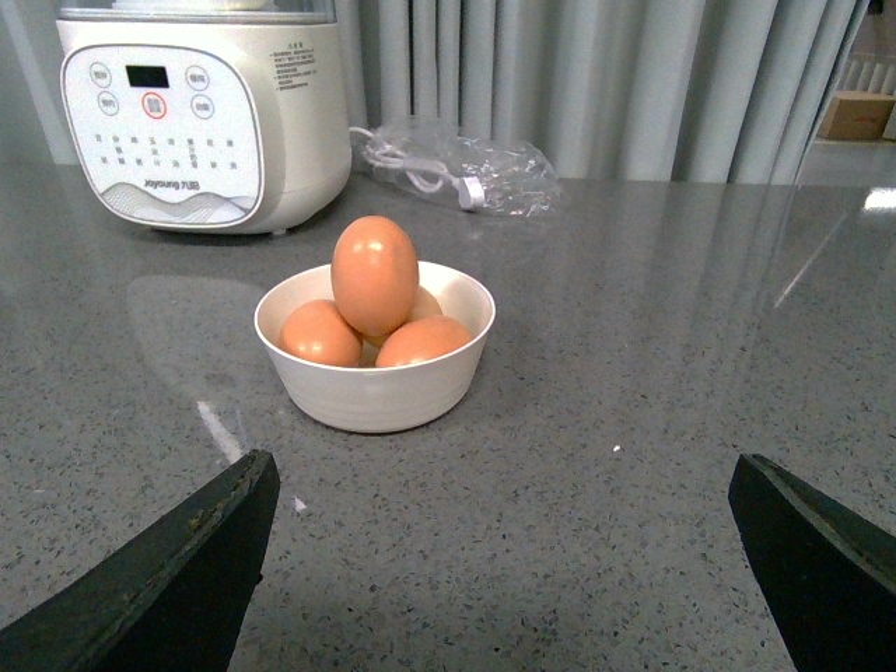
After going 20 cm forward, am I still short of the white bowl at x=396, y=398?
no
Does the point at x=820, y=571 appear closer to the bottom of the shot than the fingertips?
Yes.
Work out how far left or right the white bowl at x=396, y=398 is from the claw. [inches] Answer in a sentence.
Compared with the fingertips, the white bowl at x=396, y=398 sits off to the side by 1.2 in to the left.
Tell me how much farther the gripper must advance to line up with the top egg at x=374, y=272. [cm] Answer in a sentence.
Projected onto the approach axis, the distance from the fingertips to the top egg at x=374, y=272 comes to 16.5 cm.
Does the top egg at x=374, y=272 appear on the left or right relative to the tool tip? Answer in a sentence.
The side of the gripper that the top egg at x=374, y=272 is on is the left.
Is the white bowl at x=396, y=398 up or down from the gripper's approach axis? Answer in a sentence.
In the gripper's frame, pointing straight at the white bowl at x=396, y=398 requires the gripper to move down.
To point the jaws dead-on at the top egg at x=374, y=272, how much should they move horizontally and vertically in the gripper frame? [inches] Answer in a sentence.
The in-plane displacement from the gripper axis to the top egg at x=374, y=272 amounts to 1.7 in to the left and 1.3 in down.
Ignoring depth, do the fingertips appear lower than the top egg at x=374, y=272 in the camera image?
Yes.
